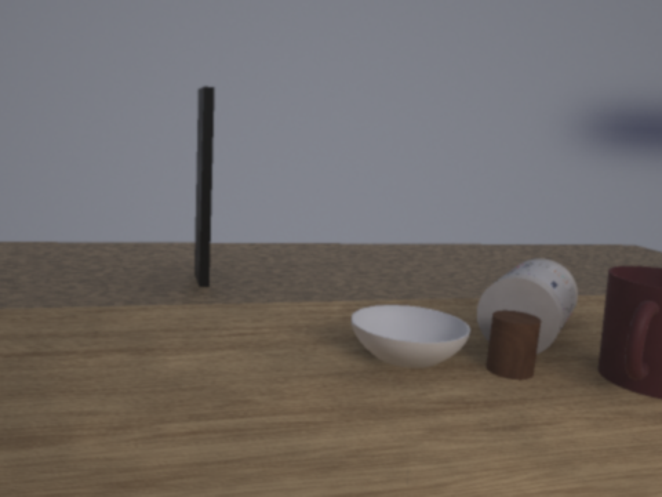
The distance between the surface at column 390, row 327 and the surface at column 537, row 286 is 118 mm.
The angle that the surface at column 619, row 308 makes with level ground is 88°.
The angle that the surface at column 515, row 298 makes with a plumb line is 0°.
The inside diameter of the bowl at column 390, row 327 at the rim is 87 mm.
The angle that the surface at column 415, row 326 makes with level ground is 51°.
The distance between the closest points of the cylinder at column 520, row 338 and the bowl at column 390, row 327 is 14 mm.
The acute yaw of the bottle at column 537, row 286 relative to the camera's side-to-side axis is 61°.
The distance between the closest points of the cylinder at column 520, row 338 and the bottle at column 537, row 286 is 17 mm.
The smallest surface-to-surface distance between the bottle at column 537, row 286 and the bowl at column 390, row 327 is 20 mm.
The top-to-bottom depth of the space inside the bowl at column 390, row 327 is 24 mm.
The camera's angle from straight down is 79°.
